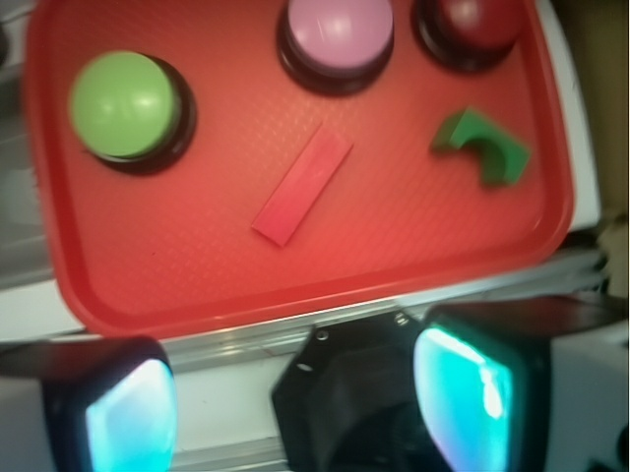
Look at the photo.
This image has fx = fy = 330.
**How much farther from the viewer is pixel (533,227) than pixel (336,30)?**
0.062 meters farther.

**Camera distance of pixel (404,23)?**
I'd estimate 0.242 meters.

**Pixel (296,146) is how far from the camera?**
I'd say 0.243 meters.

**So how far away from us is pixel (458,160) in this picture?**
It's roughly 0.254 meters from the lens.

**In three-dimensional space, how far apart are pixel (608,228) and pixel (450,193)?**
Approximately 0.164 meters.

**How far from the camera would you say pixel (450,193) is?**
Approximately 0.256 meters.

